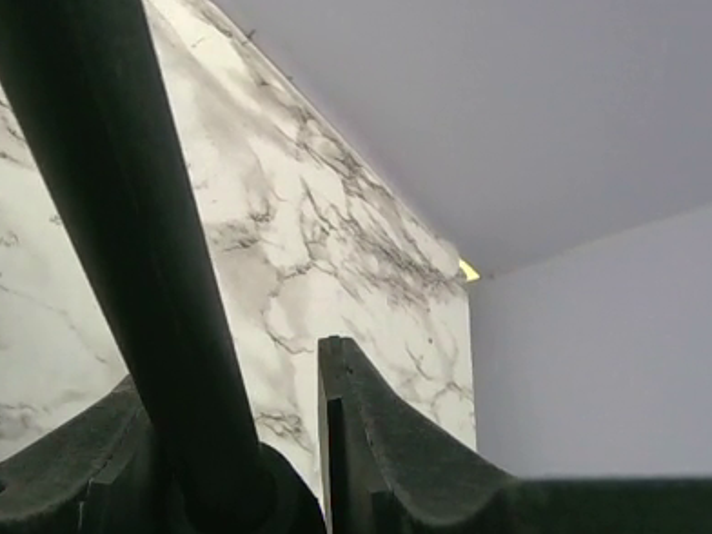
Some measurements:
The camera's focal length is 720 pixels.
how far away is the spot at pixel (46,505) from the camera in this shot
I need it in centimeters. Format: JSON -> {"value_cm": 6.3}
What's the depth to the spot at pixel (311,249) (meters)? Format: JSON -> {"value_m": 0.368}
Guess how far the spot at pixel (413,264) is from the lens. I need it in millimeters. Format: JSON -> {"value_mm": 465}
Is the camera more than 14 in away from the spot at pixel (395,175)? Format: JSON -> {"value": true}
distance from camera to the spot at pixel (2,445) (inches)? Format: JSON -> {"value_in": 7.7}
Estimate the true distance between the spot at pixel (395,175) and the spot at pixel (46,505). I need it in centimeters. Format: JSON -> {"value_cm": 42.7}
